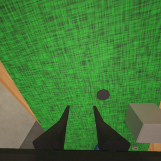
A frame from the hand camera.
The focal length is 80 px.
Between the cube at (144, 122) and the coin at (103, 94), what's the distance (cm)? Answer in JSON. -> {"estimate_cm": 6.7}
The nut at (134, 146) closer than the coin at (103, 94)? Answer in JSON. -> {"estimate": false}
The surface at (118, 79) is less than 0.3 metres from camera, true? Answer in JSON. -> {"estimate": true}
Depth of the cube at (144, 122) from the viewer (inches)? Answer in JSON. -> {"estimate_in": 4.6}
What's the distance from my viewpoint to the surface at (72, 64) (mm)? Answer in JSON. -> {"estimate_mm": 126}
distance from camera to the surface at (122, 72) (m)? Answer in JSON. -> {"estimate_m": 0.128}
